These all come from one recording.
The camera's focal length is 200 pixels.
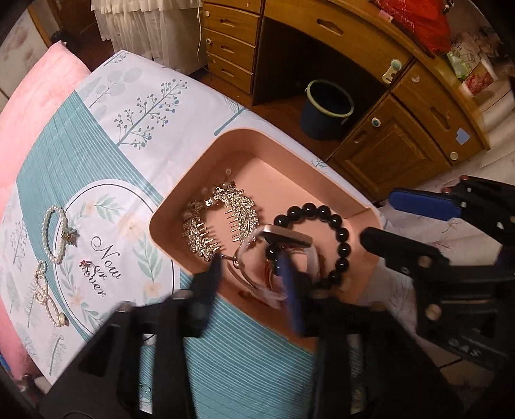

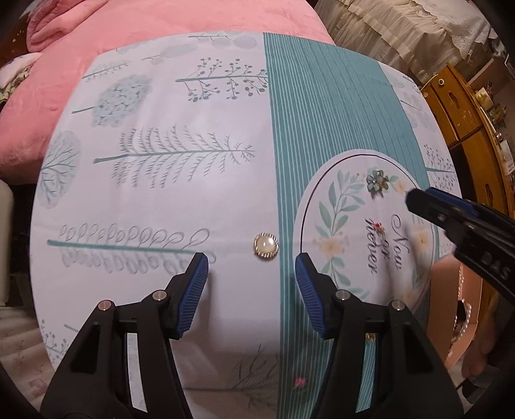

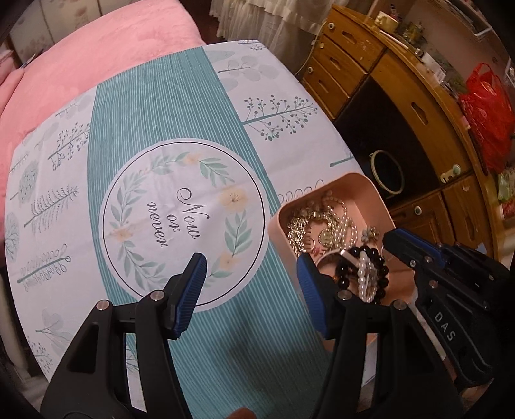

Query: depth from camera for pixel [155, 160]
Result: 22.2 centimetres
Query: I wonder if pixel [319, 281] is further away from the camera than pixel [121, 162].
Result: no
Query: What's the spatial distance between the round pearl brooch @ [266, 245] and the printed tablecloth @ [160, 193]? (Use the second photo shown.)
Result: 9.6 centimetres
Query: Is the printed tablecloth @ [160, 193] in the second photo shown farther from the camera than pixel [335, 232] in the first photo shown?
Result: no
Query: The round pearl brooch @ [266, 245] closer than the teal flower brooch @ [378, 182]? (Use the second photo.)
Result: yes
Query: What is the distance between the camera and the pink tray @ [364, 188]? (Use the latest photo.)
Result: 21.3 centimetres
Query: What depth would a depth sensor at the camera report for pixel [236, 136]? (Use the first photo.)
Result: 17.2 centimetres
